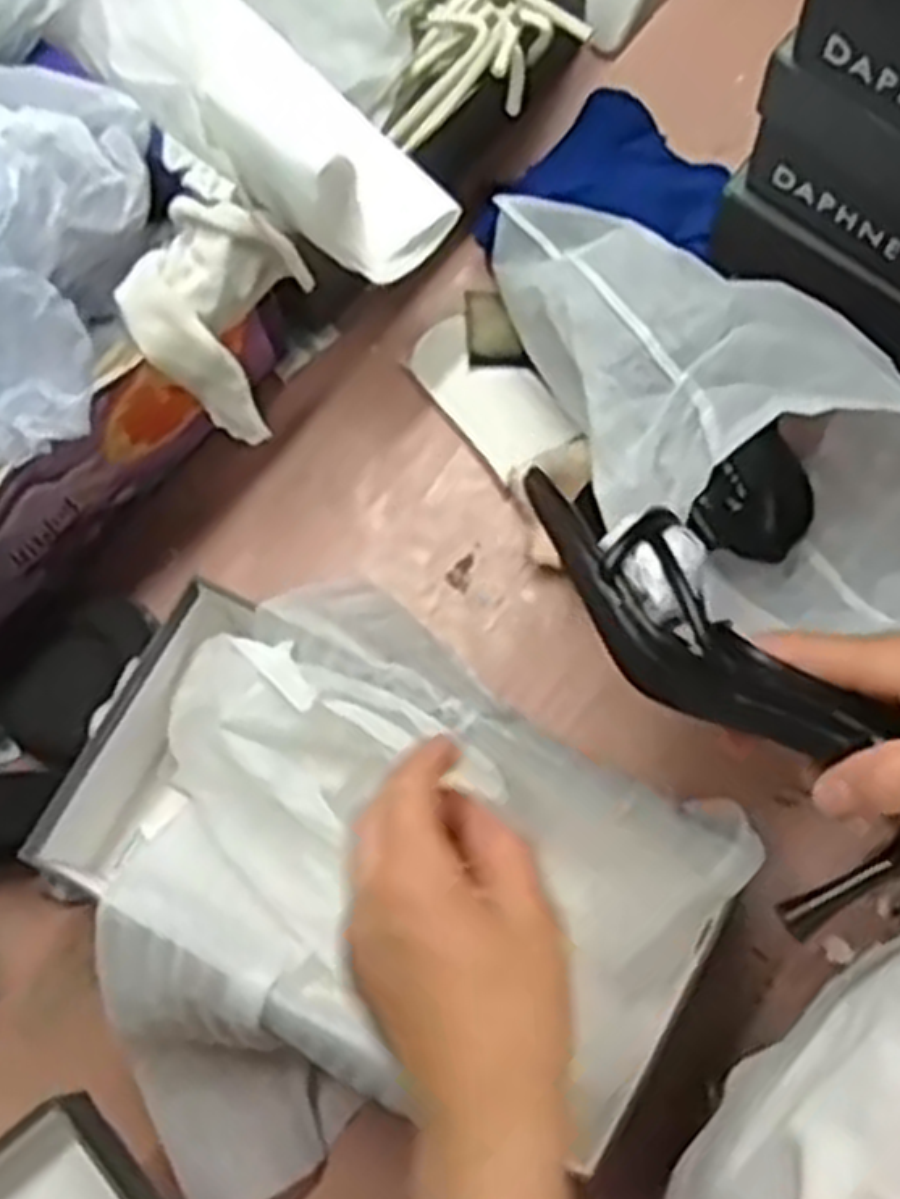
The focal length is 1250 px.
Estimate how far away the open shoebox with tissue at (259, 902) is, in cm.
59.9
